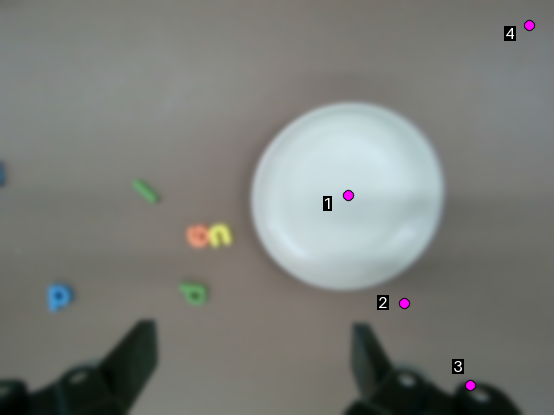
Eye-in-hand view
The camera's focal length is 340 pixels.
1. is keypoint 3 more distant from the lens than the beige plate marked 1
no
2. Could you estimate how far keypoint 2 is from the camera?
40.3 cm
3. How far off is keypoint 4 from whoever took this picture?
33.3 cm
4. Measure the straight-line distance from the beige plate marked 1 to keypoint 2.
15.2 cm
